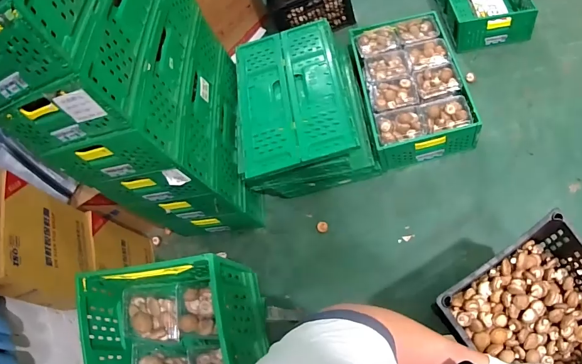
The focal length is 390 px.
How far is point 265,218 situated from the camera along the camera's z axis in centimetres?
154.1

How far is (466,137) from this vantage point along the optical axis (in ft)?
4.284

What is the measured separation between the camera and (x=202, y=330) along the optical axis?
2.662 feet

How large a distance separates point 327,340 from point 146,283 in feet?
2.475

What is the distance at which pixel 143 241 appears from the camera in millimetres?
1619

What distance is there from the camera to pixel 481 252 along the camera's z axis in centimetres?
125.5

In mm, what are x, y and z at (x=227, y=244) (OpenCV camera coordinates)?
(-264, 257, 1563)

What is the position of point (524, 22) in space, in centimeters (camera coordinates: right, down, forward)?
(101.1, -69.2, 136.2)

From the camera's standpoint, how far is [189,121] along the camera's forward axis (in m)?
1.095

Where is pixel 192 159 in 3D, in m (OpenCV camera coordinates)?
(-0.286, -0.058, 1.091)

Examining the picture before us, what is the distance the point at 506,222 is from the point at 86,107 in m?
1.355

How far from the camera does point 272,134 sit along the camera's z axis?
1292 mm

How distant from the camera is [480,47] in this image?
4.955ft

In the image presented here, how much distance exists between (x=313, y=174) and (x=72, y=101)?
0.808 m

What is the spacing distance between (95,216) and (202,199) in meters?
0.491

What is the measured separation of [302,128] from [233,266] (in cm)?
60.6

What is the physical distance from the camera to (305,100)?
4.313 feet
